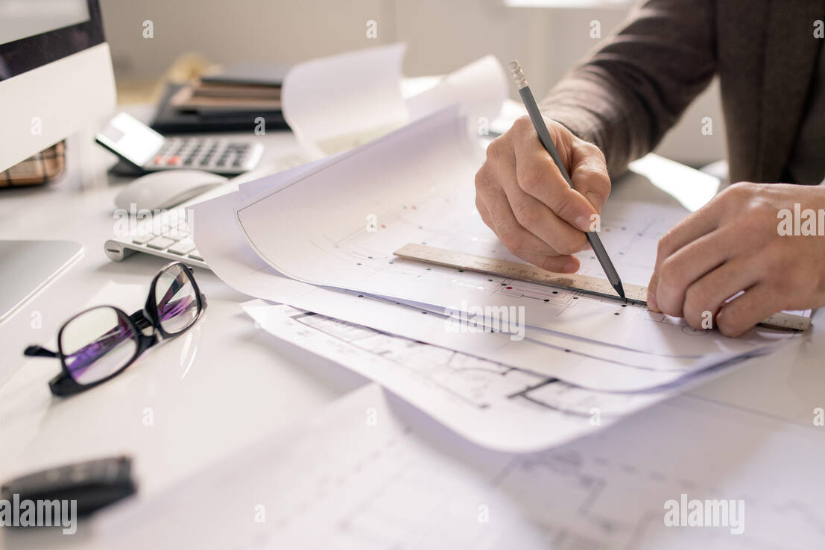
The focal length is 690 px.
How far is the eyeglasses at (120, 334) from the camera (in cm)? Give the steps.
Opposite edges: (49, 385), (202, 293)
Physical span ≈ 15.2 cm
Apparent span = sqrt((202 - 49)^2 + (385 - 293)^2) = 179 px
Depth = focal length * physical span / apparent span = 690 * 15.2 / 179 = 58.6 cm
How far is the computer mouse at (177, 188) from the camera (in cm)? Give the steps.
Opposite edges: (115, 198), (227, 179)
Physical span ≈ 15.2 cm
Apparent span = sqrt((227 - 115)^2 + (198 - 179)^2) = 114 px
Depth = focal length * physical span / apparent span = 690 * 15.2 / 114 = 92.0 cm
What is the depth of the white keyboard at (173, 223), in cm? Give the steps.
Opposite edges: (115, 233), (302, 162)
Physical span ≈ 23.3 cm
Apparent span = sqrt((302 - 115)^2 + (233 - 162)^2) = 200 px
Depth = focal length * physical span / apparent span = 690 * 23.3 / 200 = 80.4 cm
